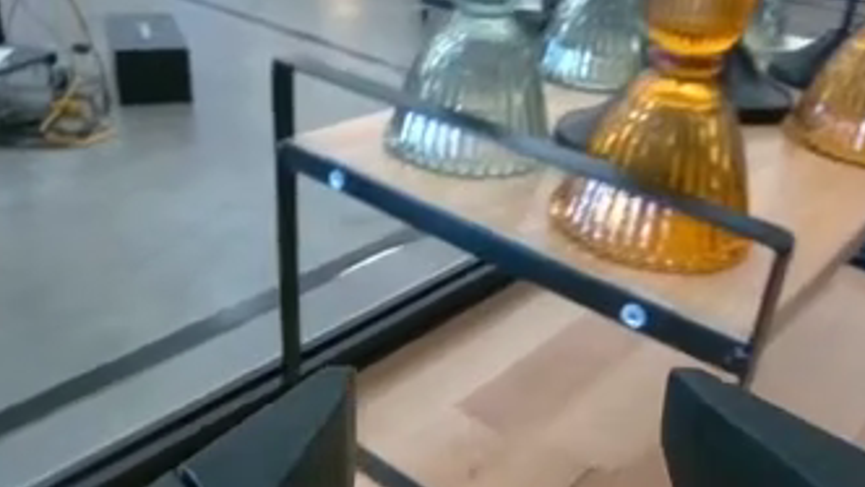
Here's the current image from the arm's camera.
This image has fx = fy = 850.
To line the gripper up with the amber holder @ 665,118, it should move 0.064 metres right and 0.003 metres up.
Straight-line range from the fingertips to the thin black rail @ 535,209: 0.201 metres.
